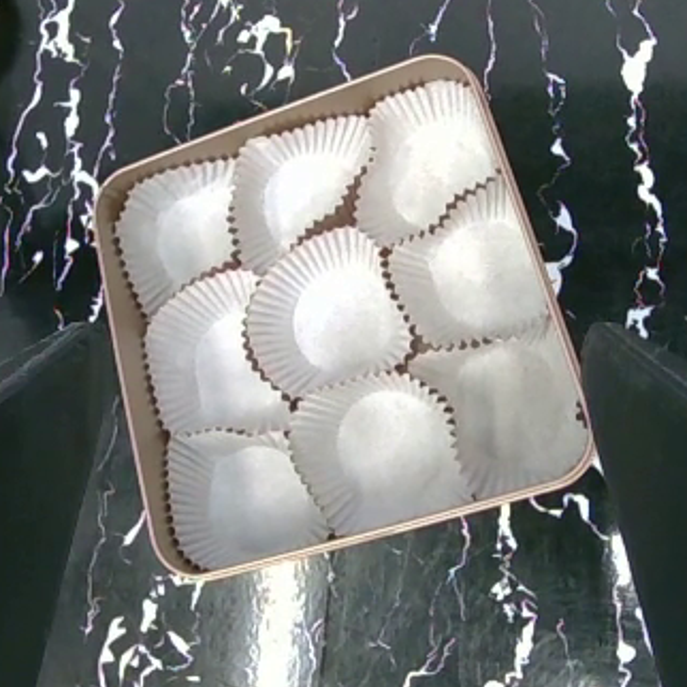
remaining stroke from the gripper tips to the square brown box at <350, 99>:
21.2 cm
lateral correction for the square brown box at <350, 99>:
right 0.2 cm
